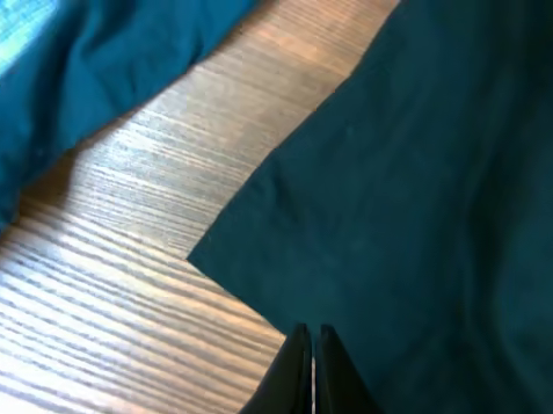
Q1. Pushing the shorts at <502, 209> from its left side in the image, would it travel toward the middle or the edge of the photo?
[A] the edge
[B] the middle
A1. A

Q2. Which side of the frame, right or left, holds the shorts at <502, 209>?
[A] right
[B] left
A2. A

